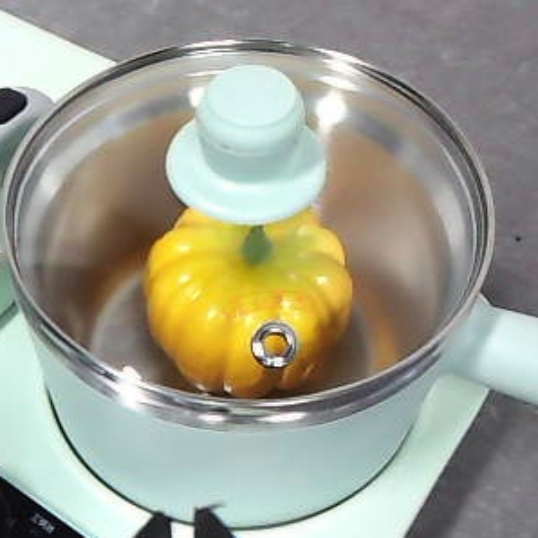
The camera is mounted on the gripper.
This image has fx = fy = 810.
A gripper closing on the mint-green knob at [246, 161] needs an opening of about two inches.
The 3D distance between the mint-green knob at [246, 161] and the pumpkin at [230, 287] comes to three inches.
